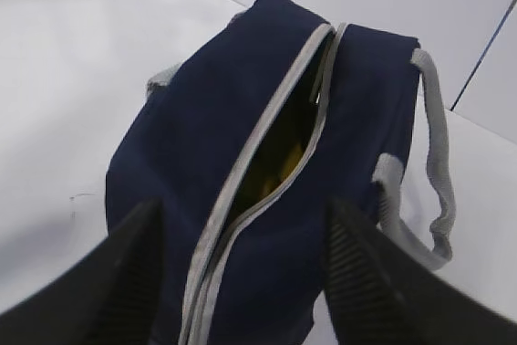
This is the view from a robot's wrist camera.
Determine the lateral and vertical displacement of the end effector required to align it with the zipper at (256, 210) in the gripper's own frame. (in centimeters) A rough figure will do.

Right 1 cm / down 4 cm.

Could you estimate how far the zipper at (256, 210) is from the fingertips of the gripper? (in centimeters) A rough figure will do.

9 cm.

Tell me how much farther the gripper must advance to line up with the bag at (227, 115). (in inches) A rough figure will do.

4 in.

